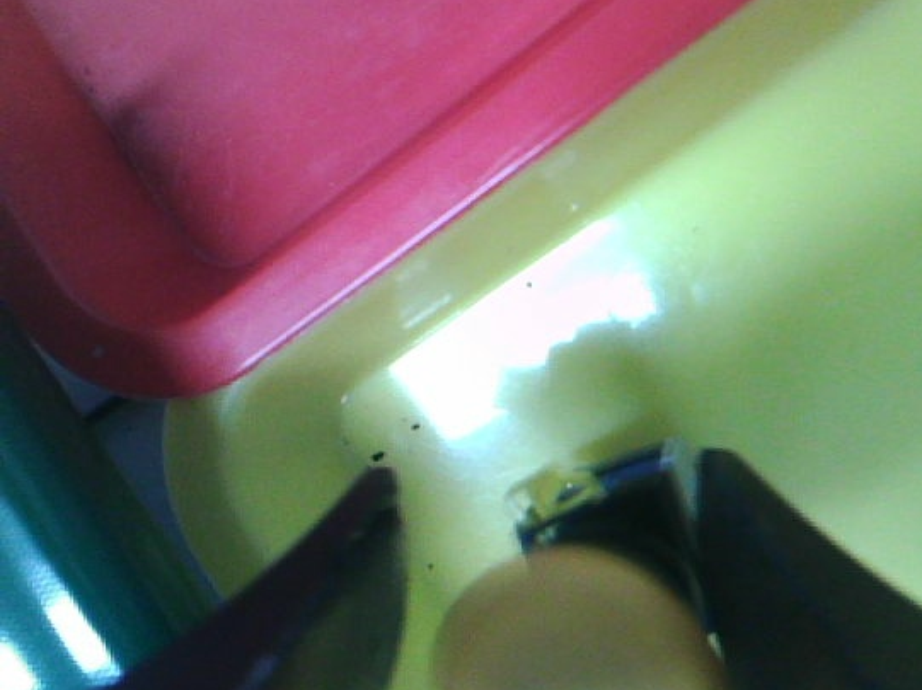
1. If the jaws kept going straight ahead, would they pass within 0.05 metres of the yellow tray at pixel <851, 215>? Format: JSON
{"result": false}
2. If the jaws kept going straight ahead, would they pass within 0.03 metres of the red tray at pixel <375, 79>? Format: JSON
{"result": false}
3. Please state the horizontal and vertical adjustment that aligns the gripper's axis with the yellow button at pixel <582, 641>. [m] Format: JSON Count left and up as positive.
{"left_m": -0.002, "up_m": -0.002}
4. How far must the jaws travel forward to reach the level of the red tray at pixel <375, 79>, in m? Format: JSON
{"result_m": 0.088}
